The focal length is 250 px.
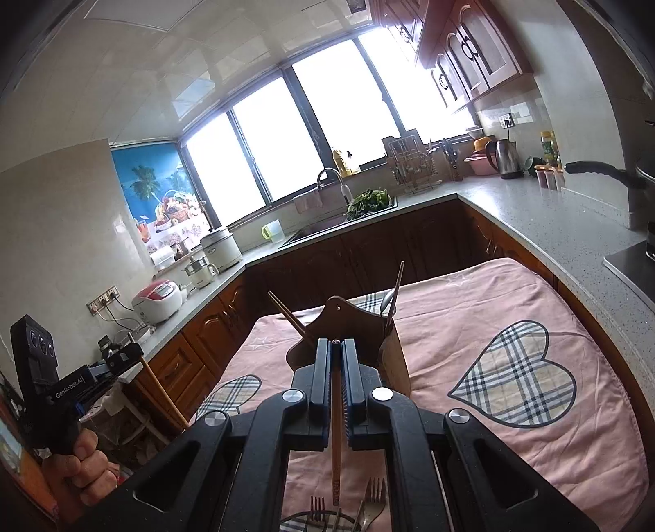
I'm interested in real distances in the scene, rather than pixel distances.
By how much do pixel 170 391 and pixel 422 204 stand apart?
5.191 ft

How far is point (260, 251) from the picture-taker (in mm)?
1828

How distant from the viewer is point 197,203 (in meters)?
2.223

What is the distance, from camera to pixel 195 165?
2.172 metres

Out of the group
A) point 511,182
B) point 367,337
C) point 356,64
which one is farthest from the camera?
point 356,64

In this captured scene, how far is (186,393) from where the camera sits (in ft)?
3.276

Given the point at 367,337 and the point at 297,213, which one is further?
the point at 297,213

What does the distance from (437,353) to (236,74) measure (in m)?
2.332

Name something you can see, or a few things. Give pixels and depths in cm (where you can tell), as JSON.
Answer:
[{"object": "metal spoon", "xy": [387, 303]}, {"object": "brown wooden utensil holder", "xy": [348, 323], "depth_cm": 34.4}]

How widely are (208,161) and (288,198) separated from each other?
101.3 centimetres

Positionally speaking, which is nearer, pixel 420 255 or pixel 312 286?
pixel 420 255

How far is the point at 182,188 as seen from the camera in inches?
80.87

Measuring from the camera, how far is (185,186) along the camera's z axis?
2.087 meters

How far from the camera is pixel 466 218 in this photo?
1137mm

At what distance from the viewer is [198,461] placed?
1.82 inches

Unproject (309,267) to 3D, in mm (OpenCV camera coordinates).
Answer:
(-148, -80, 1569)

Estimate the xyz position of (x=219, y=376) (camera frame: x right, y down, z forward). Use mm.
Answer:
(-629, 532, 1228)

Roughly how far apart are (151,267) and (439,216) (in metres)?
1.920
